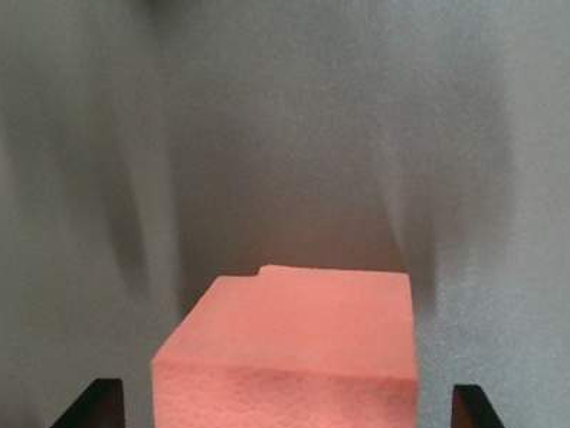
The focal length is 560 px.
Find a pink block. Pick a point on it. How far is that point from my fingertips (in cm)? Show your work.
Where the fingertips would meet: pixel (289, 413), depth ≈ 16.4 cm
Pink block: pixel (285, 379), depth ≈ 12.1 cm
Forward = object depth − fingertip depth = 12.1 − 16.4 = -4.3 cm
Right of the fingertips ≈ 0.2 cm
Down from the fingertips ≈ -2.4 cm
Straight-line distance = √(forward² + right² + down²) = √((-4.3)² + 0.2² + (-2.4)²) = 4.9 cm
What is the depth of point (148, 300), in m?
0.189
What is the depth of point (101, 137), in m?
0.177
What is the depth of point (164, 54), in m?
0.169
